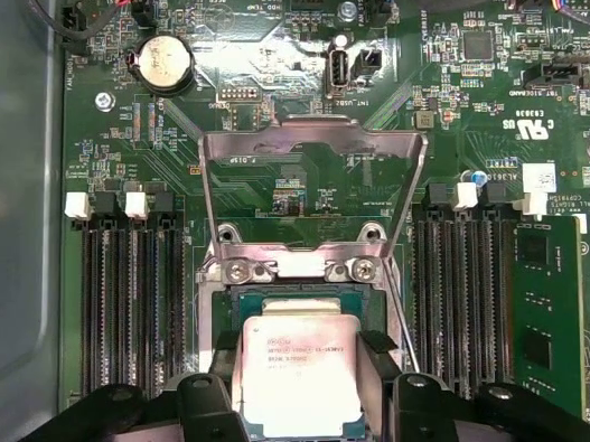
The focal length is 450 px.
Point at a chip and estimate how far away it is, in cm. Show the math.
Position in the image: (478, 40)
Edges: (464, 45), (492, 45)
Span in pixels = 492 − 464 = 28 px
Real span ≈ 1.1 cm
Depth = focal length × real span ÷ span in pixels = 450 × 1.1 ÷ 28 = 17.7 cm
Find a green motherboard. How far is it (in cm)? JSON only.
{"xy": [515, 91], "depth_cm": 17.4}
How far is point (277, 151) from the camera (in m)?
0.17
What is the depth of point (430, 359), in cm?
16.5
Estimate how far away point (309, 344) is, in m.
0.16
